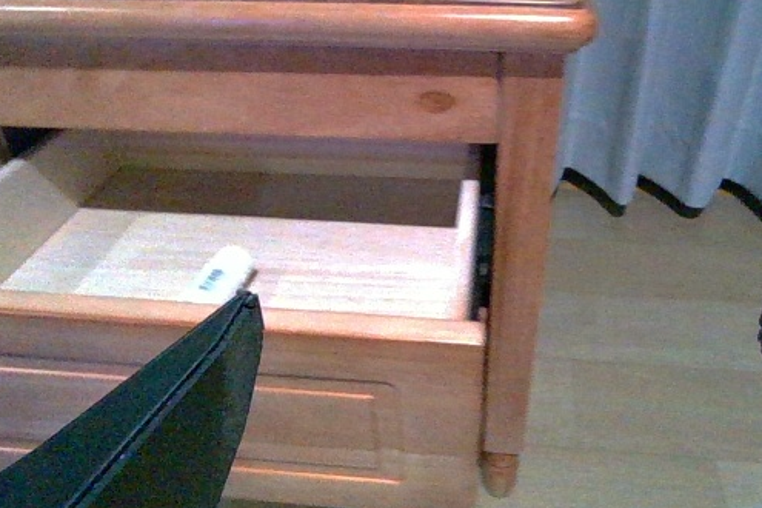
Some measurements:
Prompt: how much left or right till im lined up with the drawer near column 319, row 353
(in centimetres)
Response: Approximately 8.1 centimetres to the left.

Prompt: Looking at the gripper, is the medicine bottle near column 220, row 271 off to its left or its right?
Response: left

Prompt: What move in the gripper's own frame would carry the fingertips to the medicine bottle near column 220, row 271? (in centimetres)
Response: It's 17.9 centimetres to the left, 20.9 centimetres down and 27.1 centimetres forward in the gripper's frame.

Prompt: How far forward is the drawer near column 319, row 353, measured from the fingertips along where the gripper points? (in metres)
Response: Around 0.155 metres to go.

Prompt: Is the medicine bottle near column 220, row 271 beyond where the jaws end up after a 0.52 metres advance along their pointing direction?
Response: No.

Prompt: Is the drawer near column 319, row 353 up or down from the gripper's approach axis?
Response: To aim directly at the drawer near column 319, row 353, the end effector must shift, in its own frame, down.

